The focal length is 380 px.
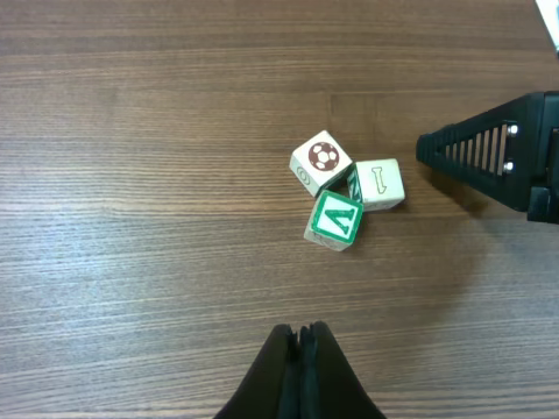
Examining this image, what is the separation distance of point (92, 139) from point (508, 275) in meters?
0.32

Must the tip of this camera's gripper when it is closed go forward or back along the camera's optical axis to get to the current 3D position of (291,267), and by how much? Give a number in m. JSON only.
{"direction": "forward", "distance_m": 0.170}

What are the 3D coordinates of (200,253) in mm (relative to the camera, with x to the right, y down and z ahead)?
(-54, 30, 264)

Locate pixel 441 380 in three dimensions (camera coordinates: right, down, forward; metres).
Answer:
(0.112, 0.117, 0.251)

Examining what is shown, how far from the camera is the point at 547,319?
266 millimetres

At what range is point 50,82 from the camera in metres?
0.29

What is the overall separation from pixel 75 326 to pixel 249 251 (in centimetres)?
12.0

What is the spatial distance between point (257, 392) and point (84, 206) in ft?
0.81

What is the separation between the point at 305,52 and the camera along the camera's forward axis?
1.020 ft

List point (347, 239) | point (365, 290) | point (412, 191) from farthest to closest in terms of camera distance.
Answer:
1. point (412, 191)
2. point (365, 290)
3. point (347, 239)

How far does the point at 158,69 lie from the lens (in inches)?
11.73

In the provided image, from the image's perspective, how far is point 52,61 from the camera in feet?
0.96

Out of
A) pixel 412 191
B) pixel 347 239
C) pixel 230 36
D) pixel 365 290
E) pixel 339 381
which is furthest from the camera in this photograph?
pixel 230 36

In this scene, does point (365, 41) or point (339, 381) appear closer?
point (339, 381)

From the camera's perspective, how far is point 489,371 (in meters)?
0.25

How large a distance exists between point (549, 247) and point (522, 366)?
9.4cm

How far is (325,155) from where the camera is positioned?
0.26 metres

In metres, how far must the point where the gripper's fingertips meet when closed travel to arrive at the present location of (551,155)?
0.17

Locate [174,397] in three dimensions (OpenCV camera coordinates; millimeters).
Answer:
(-66, 118, 240)

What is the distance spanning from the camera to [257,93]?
0.30 metres

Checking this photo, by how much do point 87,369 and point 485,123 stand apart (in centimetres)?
28.6

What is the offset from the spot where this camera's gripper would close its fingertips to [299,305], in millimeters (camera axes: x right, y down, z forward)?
(9, 32, 163)

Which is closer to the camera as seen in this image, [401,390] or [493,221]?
[401,390]

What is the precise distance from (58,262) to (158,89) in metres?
0.14

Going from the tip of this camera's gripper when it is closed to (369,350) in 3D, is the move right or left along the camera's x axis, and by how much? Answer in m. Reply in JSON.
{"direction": "right", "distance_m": 0.057}

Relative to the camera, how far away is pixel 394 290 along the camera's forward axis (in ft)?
0.87

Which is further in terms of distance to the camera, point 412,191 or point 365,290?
point 412,191
